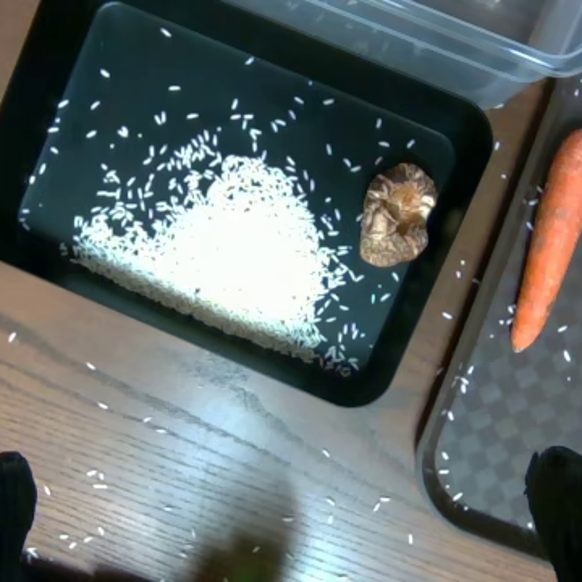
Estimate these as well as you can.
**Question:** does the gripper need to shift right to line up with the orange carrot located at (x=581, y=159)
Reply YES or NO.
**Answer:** YES

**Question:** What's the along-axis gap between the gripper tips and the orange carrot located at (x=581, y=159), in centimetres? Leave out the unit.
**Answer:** 23.2

